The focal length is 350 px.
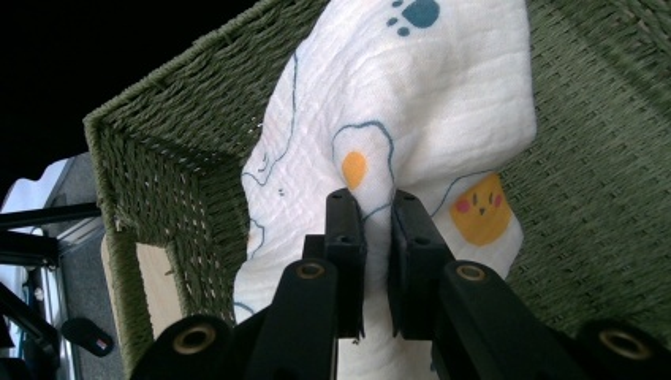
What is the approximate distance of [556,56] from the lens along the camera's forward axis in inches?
10.57

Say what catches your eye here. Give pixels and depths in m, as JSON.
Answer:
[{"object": "cloth", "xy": [428, 103], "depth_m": 0.086}, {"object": "basket wall", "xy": [610, 159], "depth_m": 0.237}]

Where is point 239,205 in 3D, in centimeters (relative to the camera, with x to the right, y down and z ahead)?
(-8.5, 1.4, 30.8)

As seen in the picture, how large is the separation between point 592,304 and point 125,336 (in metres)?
0.274

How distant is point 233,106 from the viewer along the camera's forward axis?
0.272 metres

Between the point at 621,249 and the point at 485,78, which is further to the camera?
the point at 621,249

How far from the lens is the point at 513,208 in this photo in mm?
245

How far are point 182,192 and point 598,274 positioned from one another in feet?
1.019

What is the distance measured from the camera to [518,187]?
9.77 inches

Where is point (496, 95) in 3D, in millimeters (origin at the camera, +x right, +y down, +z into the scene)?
(40, -23, 85)

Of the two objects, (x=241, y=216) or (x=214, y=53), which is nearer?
(x=214, y=53)

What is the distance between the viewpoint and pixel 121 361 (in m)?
1.036

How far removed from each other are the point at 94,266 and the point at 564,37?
1.388 metres

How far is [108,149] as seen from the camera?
229mm

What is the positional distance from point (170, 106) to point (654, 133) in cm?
33.7

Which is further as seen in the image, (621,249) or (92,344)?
(92,344)

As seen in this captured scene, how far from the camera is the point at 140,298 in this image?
0.632 feet

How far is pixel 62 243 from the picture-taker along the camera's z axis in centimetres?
122.5
